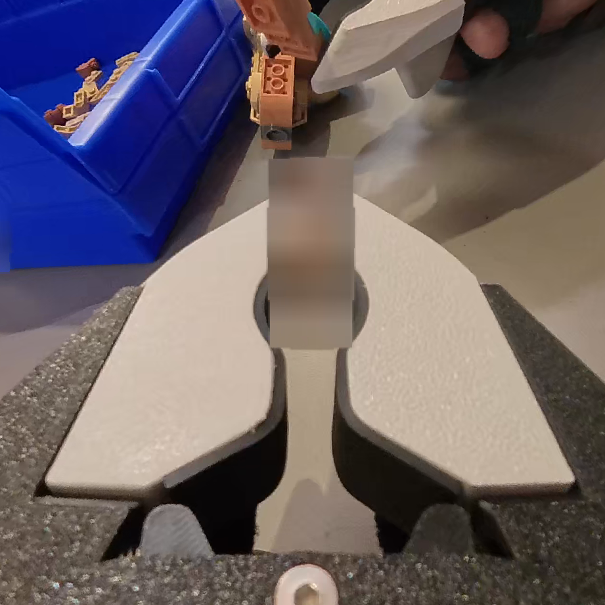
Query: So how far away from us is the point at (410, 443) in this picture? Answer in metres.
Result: Depth: 0.07 metres.
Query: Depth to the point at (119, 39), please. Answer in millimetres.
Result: Approximately 378 millimetres.
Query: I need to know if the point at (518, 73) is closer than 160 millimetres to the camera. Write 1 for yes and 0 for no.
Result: 0
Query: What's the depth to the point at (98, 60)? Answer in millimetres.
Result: Roughly 395 millimetres from the viewpoint.
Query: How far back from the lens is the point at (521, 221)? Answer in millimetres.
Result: It's 205 millimetres away.
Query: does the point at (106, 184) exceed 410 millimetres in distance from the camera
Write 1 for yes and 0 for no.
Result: 0
